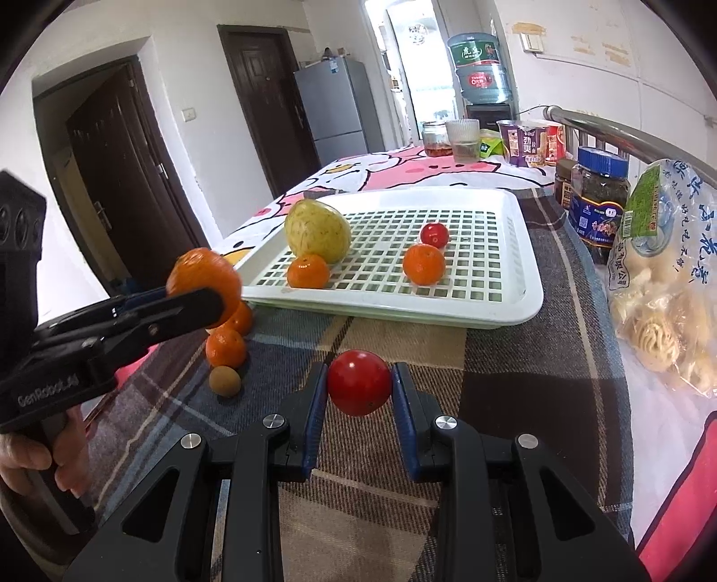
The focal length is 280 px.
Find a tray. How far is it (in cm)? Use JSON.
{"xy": [507, 309], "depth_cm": 16.3}
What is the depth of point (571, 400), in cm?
13.1
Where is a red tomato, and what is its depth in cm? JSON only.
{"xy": [360, 383], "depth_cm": 10.8}
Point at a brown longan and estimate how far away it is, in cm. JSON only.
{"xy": [225, 381], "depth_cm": 19.5}
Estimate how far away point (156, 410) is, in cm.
20.1
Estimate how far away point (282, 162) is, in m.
2.09
